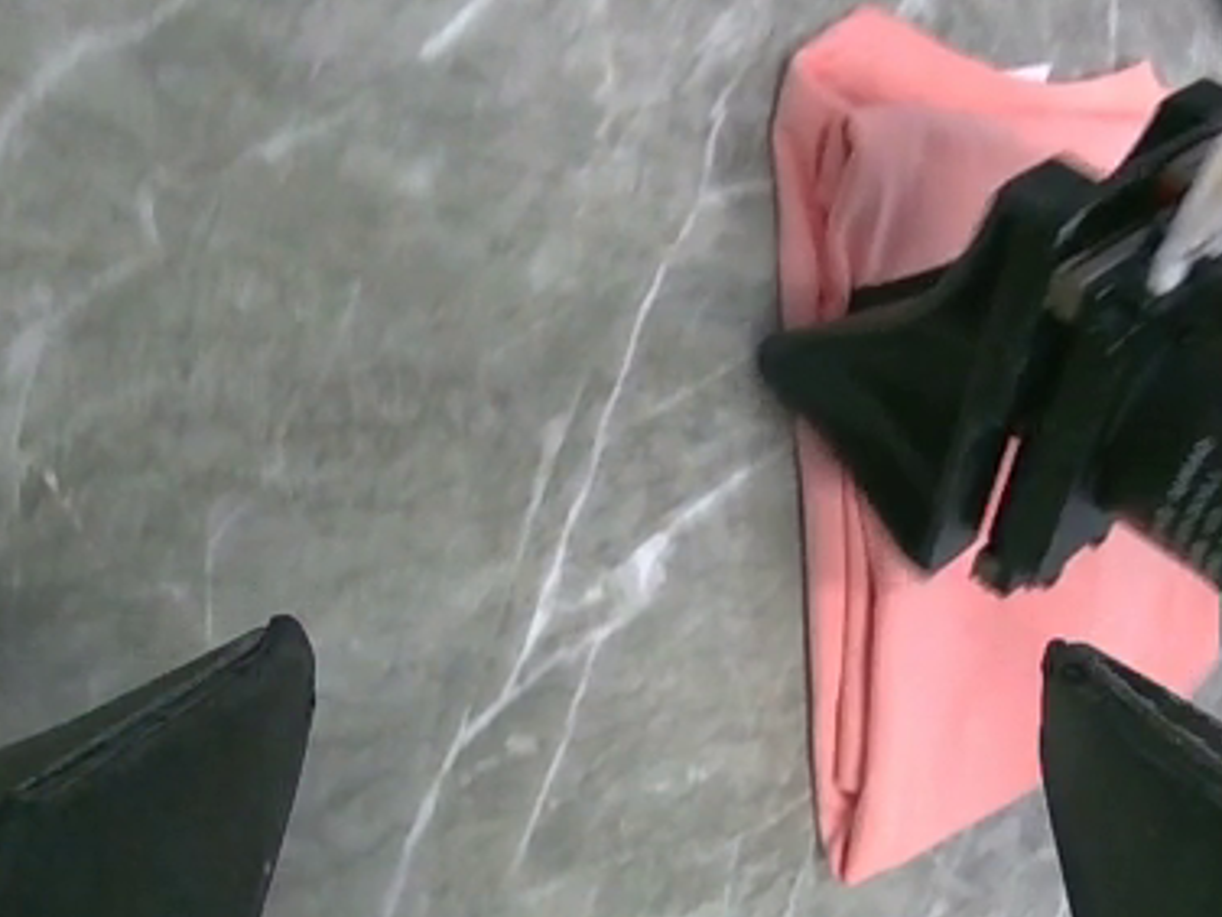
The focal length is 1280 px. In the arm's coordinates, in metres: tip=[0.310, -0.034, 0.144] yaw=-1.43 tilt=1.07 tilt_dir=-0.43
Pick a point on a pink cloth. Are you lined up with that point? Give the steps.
Pink cloth: pixel (901, 131)
Where the gripper would land if it went straight down: (208, 574)
Offset right in the picture ≈ 0.185 m
Offset up in the picture ≈ 0.113 m
Picture right, in the arm's axes = (cos(yaw), sin(yaw)) = (cos(-1.43), sin(-1.43)) = (0.140, -0.990)
Picture up, in the arm's axes = (-sin(yaw), cos(yaw)) = (0.990, 0.140)
Move = offset right × picture right + offset up × picture up = 0.185 × (0.140, -0.990) + 0.113 × (0.990, 0.140) = (0.138, -0.167) m
New position = tip + move = (0.310, -0.034) + (0.138, -0.167) = (0.448, -0.201) m
Length of the move = √(0.138² + (-0.167)²) = 0.217 m
Lined up (within 0.02 m)? 0.217 ≥ 0.02, so no
